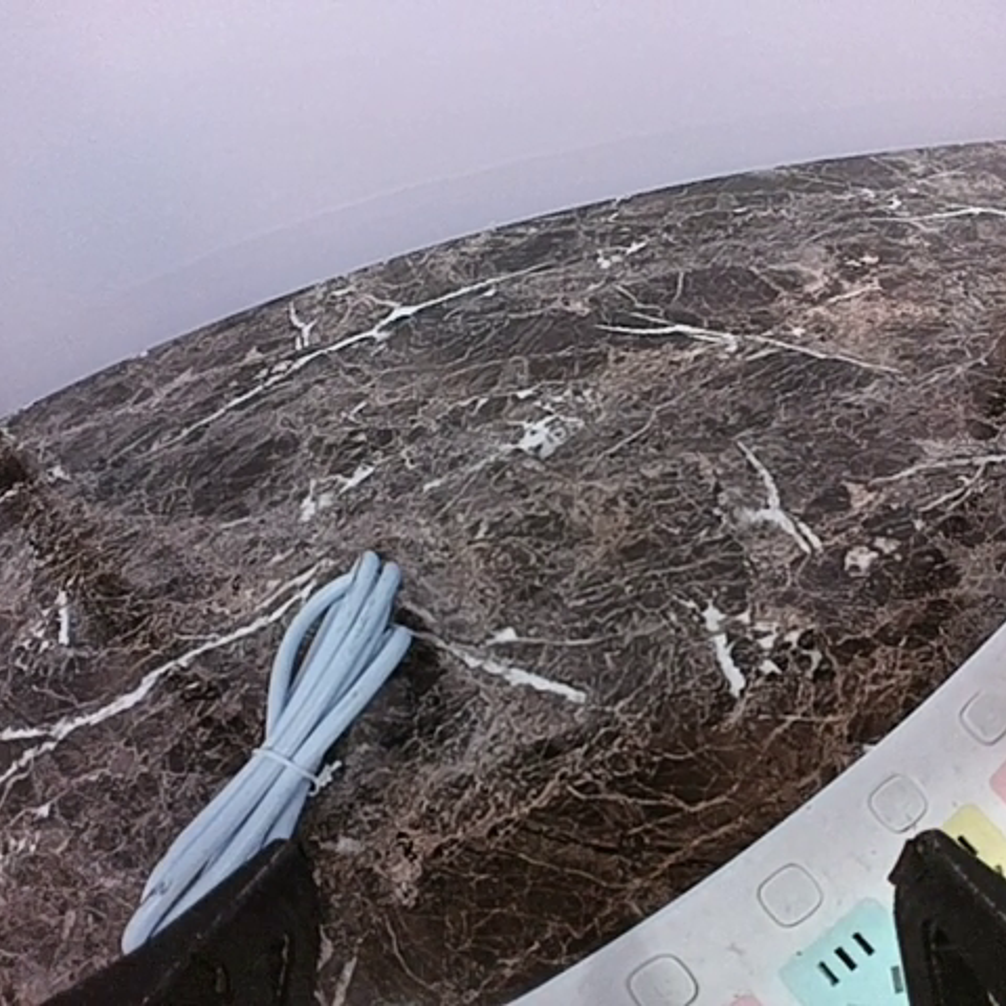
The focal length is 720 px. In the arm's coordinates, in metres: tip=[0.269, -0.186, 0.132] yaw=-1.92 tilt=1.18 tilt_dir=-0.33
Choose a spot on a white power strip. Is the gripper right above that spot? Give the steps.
White power strip: pixel (786, 927)
Where the gripper would land: (636, 966)
Error right in the picture ~ 0.040 m
Error up in the picture ~ 0.008 m
Picture right, in the arm's axes = (cos(yaw), sin(yaw)) = (cos(-1.92), sin(-1.92)) = (-0.342, -0.940)
Picture up, in the arm's axes = (-sin(yaw), cos(yaw)) = (0.940, -0.342)
Move = error right * picture right + error up * picture up = 0.040 * (-0.342, -0.940) + 0.008 * (0.940, -0.342) = (-0.006, -0.040) m
Target = tip + move = (0.269, -0.186) + (-0.006, -0.040) = (0.263, -0.226) m
Length of the move = sqrt((-0.006)**2 + (-0.040)**2) = 0.040 m
Lined up (within 0.02 m)? 0.040 >= 0.02, so no
